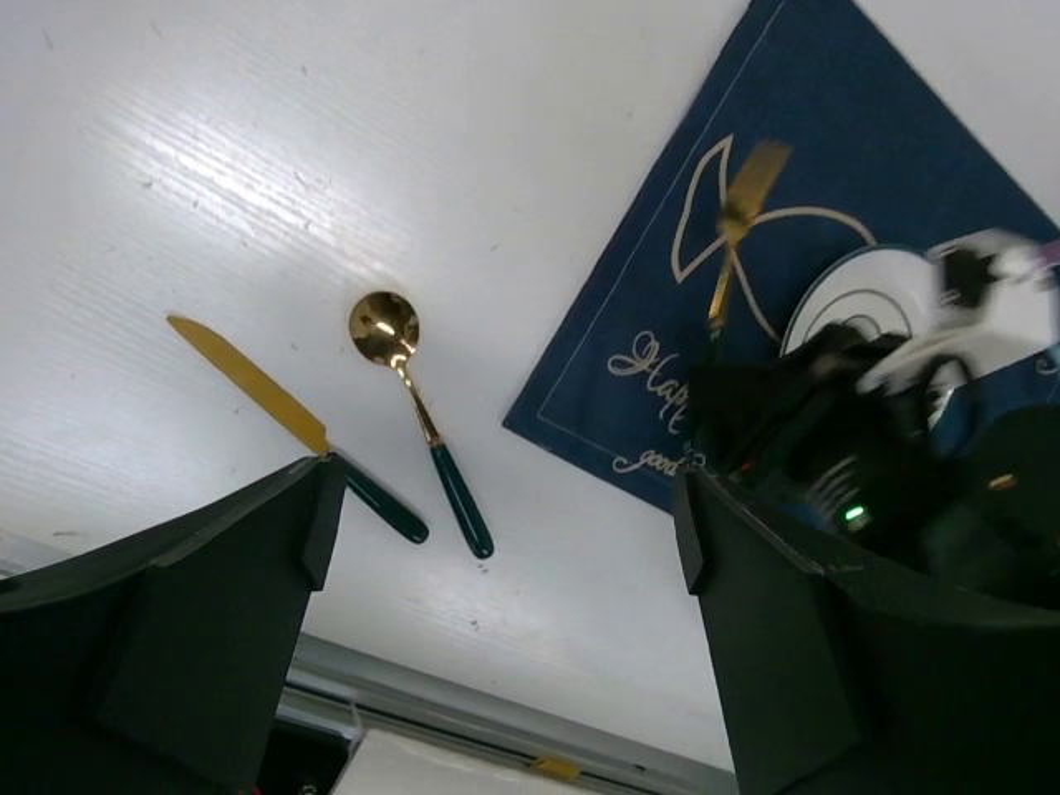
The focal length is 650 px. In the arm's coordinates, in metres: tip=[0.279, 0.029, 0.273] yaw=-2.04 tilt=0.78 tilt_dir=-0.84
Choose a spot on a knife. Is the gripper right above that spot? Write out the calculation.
Knife: at (244, 373)
Going straight down, the gripper lands at: (377, 364)
Offset right in the image ~ -0.074 m
Offset up in the image ~ -0.003 m
Image right, in the arm's axes = (cos(yaw), sin(yaw)) = (cos(-2.04), sin(-2.04)) = (-0.452, -0.892)
Image up, in the arm's axes = (-sin(yaw), cos(yaw)) = (0.892, -0.452)
Move = offset right * image right + offset up * image up = -0.074 * (-0.452, -0.892) + (-0.003) * (0.892, -0.452) = (0.031, 0.067) m
New position = tip + move = (0.279, 0.029) + (0.031, 0.067) = (0.310, 0.096) m
Length of the move = sqrt(0.031**2 + 0.067**2) = 0.074 m
Lined up (within 0.02 m)? 0.074 >= 0.02, so no
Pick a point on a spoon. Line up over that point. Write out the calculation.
Spoon: at (385, 323)
Going straight down, the gripper lands at: (377, 364)
Offset right in the image ~ 0.006 m
Offset up in the image ~ 0.024 m
Image right, in the arm's axes = (cos(yaw), sin(yaw)) = (cos(-2.04), sin(-2.04)) = (-0.452, -0.892)
Image up, in the arm's axes = (-sin(yaw), cos(yaw)) = (0.892, -0.452)
Move = offset right * image right + offset up * image up = 0.006 * (-0.452, -0.892) + 0.024 * (0.892, -0.452) = (0.019, -0.016) m
New position = tip + move = (0.279, 0.029) + (0.019, -0.016) = (0.298, 0.013) m
Length of the move = sqrt(0.019**2 + (-0.016)**2) = 0.025 m
Lined up to begin with (within 0.02 m)? 0.025 >= 0.02, so no
